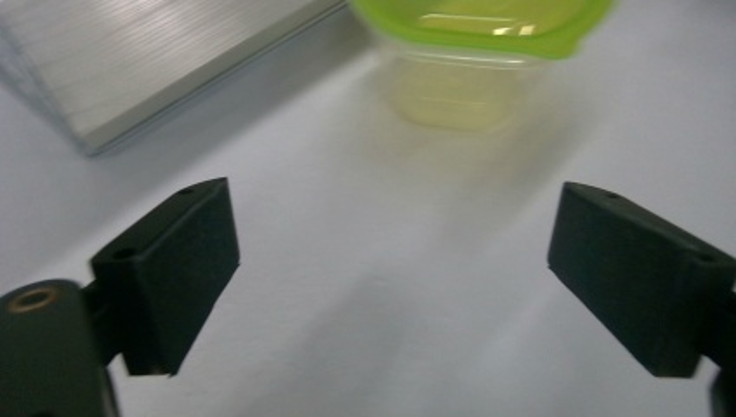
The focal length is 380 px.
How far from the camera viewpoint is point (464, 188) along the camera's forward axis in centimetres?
16.7

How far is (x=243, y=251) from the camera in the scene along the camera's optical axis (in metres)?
0.157

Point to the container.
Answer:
(473,59)

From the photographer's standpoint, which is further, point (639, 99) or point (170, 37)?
point (170, 37)

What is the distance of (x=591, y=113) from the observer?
0.185 metres

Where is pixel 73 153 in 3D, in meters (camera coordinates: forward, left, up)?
(0.189, 0.148, 0.027)

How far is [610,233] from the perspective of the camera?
0.273 feet

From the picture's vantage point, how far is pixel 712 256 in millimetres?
65

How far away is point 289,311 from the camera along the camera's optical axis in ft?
0.470

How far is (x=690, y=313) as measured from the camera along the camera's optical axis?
0.068 metres

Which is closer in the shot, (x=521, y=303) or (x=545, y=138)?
(x=521, y=303)

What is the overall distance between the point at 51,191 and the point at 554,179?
0.769 ft

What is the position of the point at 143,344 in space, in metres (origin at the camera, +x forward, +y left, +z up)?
(0.067, 0.040, -0.025)

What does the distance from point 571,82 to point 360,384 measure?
0.594ft

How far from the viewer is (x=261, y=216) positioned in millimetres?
165

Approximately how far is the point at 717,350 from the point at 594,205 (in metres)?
0.034

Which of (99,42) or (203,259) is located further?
(99,42)
